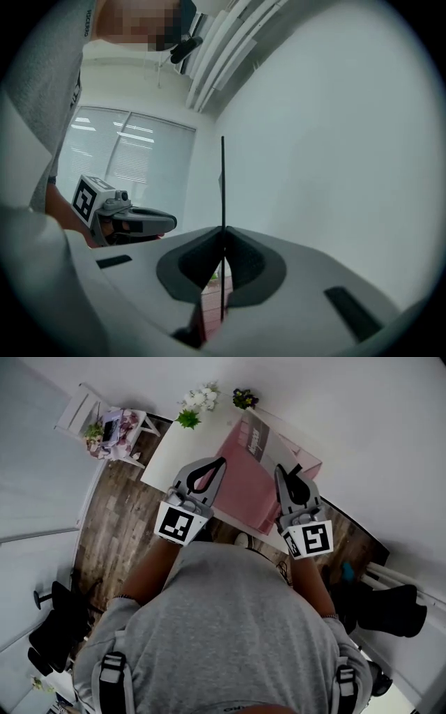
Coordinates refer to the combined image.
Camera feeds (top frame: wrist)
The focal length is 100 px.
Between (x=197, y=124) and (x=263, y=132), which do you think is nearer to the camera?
(x=263, y=132)

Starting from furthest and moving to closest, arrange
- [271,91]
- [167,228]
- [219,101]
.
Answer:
[219,101] → [271,91] → [167,228]

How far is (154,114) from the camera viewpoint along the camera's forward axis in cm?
130.9

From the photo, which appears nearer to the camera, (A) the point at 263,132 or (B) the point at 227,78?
(A) the point at 263,132

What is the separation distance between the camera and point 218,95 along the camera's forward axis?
191.5 centimetres

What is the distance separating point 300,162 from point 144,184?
148.3 centimetres

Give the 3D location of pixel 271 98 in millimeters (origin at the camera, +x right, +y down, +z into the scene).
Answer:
(377, -602, 679)

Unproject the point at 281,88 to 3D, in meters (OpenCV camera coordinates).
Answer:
(0.430, -0.635, 0.585)

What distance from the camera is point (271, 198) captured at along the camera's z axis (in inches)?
20.87

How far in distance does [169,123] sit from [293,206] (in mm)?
1760

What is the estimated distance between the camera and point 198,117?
166.5 cm

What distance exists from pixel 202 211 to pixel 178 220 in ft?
1.071

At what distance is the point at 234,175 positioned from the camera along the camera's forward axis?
0.905 m

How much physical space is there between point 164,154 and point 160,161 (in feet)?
0.398

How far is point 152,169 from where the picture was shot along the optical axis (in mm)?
1184

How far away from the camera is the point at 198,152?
4.961 ft

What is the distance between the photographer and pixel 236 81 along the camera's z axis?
154.4 centimetres

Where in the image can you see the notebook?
[223, 181]
